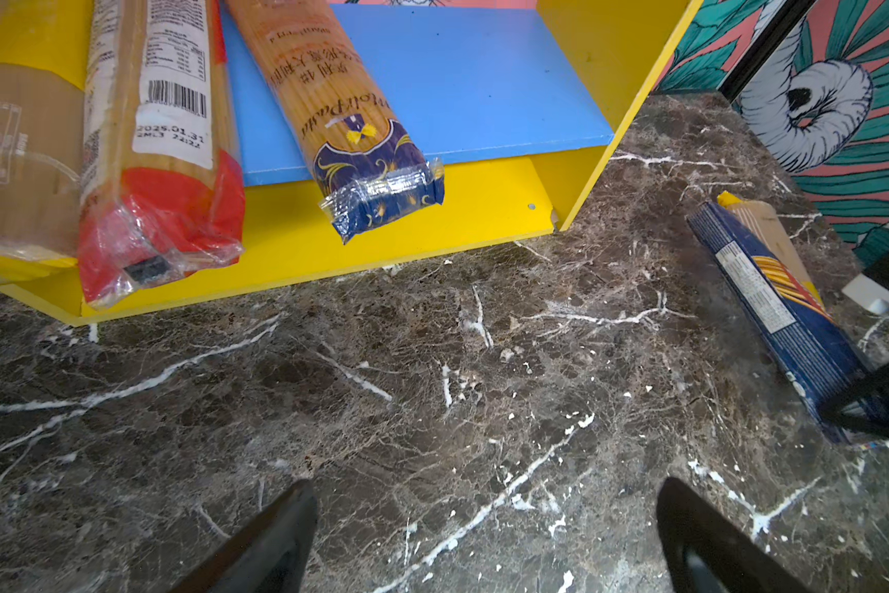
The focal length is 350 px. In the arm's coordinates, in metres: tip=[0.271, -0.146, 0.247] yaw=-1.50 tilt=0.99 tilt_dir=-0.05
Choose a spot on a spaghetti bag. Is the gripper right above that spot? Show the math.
Spaghetti bag: pixel (163, 176)
Spot straight below the gripper: (431, 505)
Error right in the image ≈ -0.161 m
Error up in the image ≈ 0.141 m
Image right, in the arm's axes = (cos(yaw), sin(yaw)) = (cos(-1.50), sin(-1.50)) = (0.071, -0.997)
Image up, in the arm's axes = (-sin(yaw), cos(yaw)) = (0.997, 0.071)
Move = error right × image right + error up × image up = -0.161 × (0.071, -0.997) + 0.141 × (0.997, 0.071) = (0.129, 0.171) m
Goal = tip + move = (0.271, -0.146) + (0.129, 0.171) = (0.400, 0.025) m
Distance to move = √(0.129² + 0.171²) = 0.214 m
Lined up (within 0.02 m)? 0.214 ≥ 0.02, so no
